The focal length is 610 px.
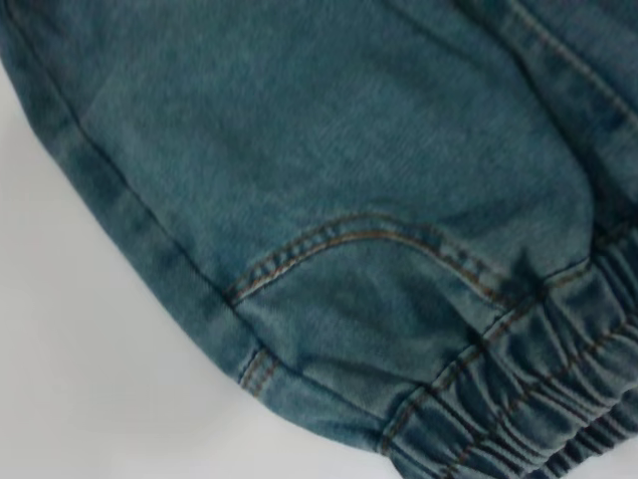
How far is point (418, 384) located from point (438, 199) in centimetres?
8.3

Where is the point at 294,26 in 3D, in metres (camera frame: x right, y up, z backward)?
(-0.011, 0.098, -0.281)

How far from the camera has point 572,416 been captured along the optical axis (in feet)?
0.823

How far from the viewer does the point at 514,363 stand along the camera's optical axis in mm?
259

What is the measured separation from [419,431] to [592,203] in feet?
0.398

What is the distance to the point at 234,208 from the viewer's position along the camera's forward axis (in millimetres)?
285

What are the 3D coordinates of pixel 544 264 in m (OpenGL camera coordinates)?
(0.095, -0.011, -0.257)

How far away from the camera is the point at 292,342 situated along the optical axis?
0.277 m

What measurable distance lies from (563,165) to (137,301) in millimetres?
204

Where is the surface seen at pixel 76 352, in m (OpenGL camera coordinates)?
(-0.118, -0.056, -0.302)

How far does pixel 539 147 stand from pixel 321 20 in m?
0.112

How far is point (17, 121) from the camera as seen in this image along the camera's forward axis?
31.6cm

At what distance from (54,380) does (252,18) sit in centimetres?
19.9

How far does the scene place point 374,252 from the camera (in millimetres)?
274

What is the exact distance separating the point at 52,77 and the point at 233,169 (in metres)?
0.114

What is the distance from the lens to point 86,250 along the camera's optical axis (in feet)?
1.001

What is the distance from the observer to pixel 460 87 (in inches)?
10.38

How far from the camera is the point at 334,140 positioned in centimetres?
27.7
